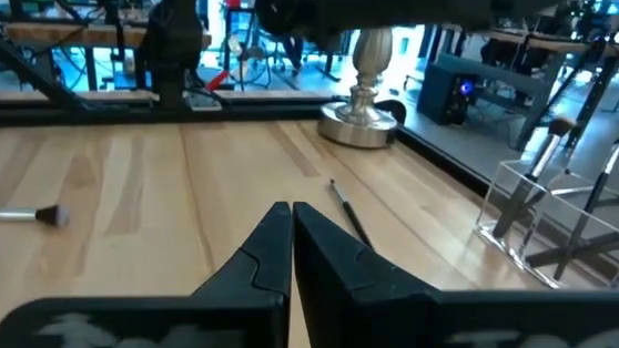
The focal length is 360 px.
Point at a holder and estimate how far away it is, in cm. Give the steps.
Location: (549, 212)
Edge pixels: (536, 277), (580, 176)
Size in pixels = √((580 - 536)² + (277 - 176)²) = 110 px
True size ≈ 9.7 cm
Depth = focal length · true size / size in pixels = 360 · 9.7 / 110 = 31.7 cm
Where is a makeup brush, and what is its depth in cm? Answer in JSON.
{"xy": [51, 215], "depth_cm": 33.2}
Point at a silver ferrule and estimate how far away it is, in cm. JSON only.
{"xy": [7, 215], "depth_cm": 33.3}
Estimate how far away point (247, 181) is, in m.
0.440
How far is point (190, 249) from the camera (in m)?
0.322
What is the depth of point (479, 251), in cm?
35.1
